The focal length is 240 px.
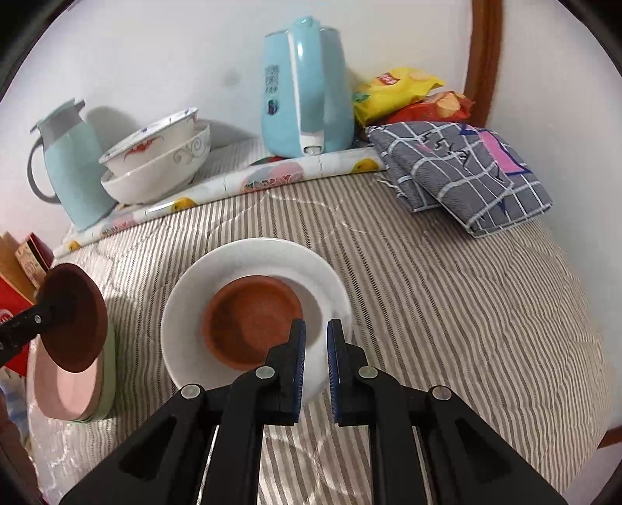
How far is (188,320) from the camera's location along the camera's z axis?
14.6 centimetres

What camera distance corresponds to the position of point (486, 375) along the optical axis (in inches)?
5.61

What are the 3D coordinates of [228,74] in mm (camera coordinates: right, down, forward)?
(-144, -312, 314)

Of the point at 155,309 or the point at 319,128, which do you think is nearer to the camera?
the point at 155,309

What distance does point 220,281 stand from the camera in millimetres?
169

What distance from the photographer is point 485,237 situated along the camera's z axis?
0.768 feet

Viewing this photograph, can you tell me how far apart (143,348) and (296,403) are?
0.641 feet

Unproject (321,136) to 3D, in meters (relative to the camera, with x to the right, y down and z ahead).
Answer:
(0.013, -0.154, 0.292)

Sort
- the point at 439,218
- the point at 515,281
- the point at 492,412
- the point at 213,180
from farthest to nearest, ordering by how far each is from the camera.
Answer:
1. the point at 213,180
2. the point at 439,218
3. the point at 515,281
4. the point at 492,412

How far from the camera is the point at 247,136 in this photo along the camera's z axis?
0.416 metres

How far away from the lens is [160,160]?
0.771ft

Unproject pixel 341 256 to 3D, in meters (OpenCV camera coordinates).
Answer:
(0.029, 0.003, 0.228)

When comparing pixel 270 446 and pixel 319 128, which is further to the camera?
pixel 319 128

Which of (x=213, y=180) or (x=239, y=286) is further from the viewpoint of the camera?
(x=213, y=180)

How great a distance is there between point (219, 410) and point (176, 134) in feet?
1.046

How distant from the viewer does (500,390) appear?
13.0 centimetres

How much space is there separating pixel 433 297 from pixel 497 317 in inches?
2.92

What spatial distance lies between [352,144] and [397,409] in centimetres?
36.1

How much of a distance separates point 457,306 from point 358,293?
0.311 feet

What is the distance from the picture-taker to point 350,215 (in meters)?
0.263

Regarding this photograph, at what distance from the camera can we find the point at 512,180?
0.253 meters

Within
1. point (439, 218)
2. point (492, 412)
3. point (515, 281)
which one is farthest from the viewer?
point (439, 218)

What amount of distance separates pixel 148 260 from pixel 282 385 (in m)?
0.254
